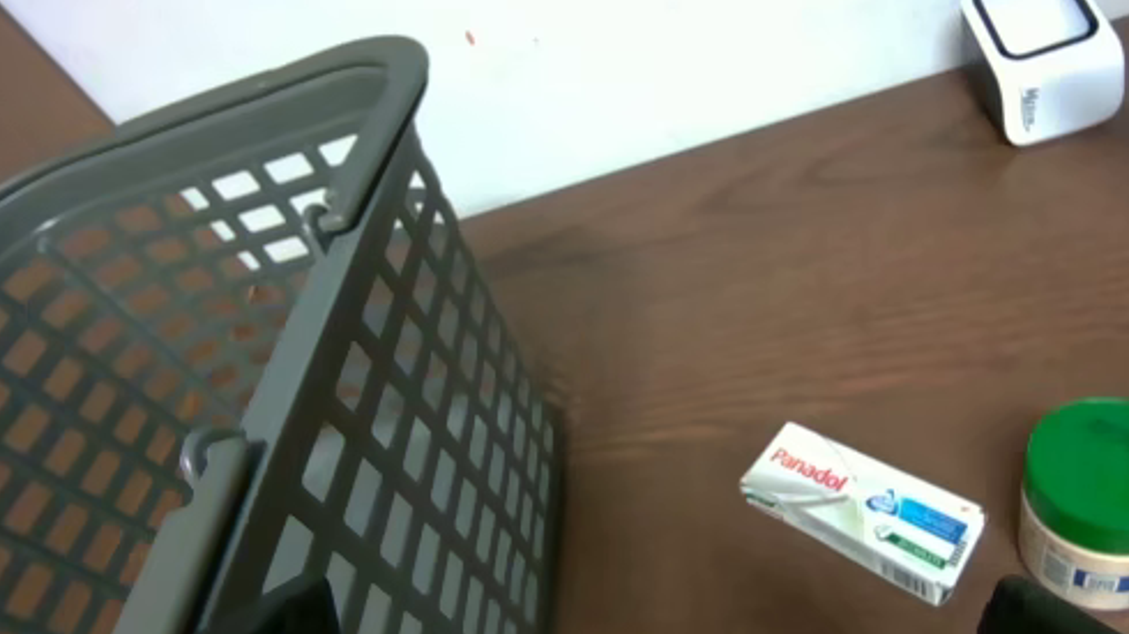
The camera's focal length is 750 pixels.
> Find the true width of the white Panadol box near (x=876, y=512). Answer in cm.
About 5.2 cm.
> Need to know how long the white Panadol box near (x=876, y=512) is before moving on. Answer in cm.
About 12.1 cm.
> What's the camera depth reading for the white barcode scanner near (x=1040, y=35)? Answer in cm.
About 55.3 cm.
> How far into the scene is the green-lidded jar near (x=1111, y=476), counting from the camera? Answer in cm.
About 30.7 cm.
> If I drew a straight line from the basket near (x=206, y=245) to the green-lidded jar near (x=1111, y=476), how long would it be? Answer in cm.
About 48.4 cm.
